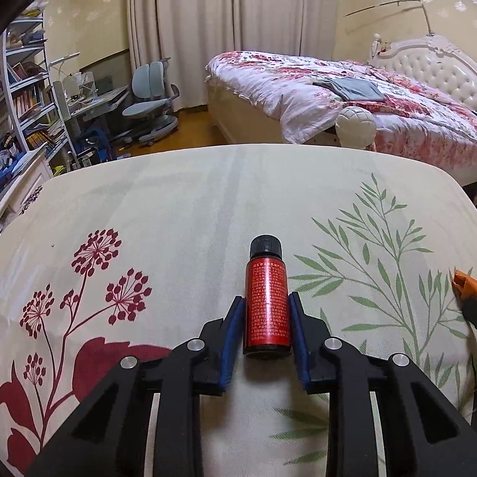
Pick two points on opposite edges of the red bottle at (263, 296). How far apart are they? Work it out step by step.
Physical size ≈ 2.1 cm
Endpoints: (245, 296), (287, 296)
Size in the image = 287 - 245 = 42 px
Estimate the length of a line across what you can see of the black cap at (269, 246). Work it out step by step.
Physical size ≈ 1.8 cm
Endpoints: (250, 247), (281, 246)
Size in the image = √((281 - 250)² + (247 - 246)²) = 31 px
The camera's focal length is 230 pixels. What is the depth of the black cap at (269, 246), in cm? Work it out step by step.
Depth = focal length × physical size / size in the image = 230 × 1.8 / 31 = 13.4 cm
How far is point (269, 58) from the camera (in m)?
1.34
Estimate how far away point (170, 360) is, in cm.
6.6
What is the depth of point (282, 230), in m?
0.17
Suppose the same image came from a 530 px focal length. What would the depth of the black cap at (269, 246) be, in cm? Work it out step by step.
Depth = focal length × physical size / size in the image = 530 × 1.8 / 31 = 30.8 cm
